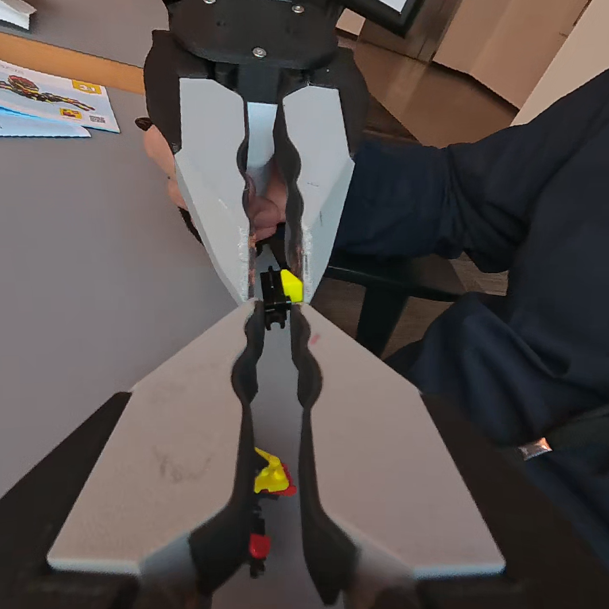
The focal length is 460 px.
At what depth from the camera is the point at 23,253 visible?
263 millimetres

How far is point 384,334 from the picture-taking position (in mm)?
590

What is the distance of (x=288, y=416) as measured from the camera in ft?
0.79

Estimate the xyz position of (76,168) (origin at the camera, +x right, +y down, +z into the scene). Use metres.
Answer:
(-0.174, -0.098, 0.352)

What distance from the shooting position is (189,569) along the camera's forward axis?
63mm

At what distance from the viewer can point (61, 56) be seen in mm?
457

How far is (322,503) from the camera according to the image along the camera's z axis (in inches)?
2.75

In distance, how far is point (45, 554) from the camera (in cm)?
6.0

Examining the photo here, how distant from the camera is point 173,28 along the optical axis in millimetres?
203

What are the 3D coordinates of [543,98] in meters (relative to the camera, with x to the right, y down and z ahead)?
(1.337, -1.132, 2.856)

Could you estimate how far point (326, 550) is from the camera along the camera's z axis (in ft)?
0.23

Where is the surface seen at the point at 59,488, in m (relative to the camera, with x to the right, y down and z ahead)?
(-0.040, 0.030, 0.070)
